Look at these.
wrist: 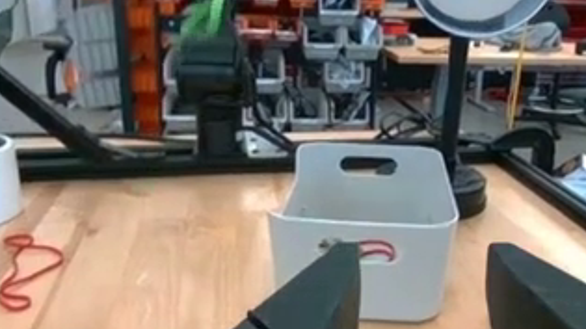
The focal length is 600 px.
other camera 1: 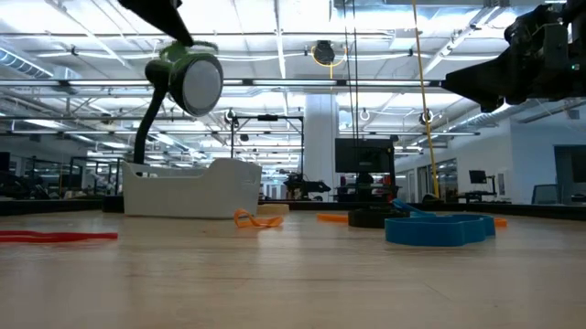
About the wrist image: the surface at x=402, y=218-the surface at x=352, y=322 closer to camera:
the surface at x=352, y=322
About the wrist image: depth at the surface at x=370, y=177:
58.7cm
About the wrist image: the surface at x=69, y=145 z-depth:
72.9cm
